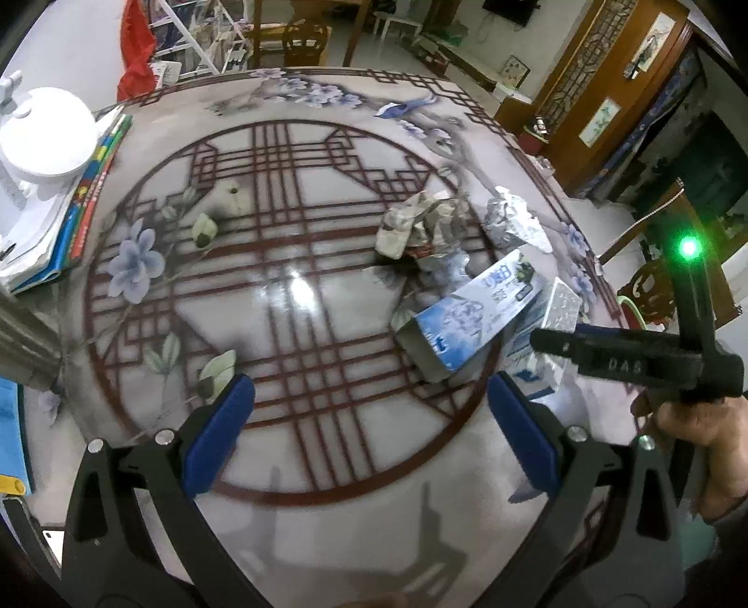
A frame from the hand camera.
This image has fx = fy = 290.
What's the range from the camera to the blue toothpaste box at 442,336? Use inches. ~7.7 inches
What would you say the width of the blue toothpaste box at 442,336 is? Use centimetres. ~4.7 centimetres
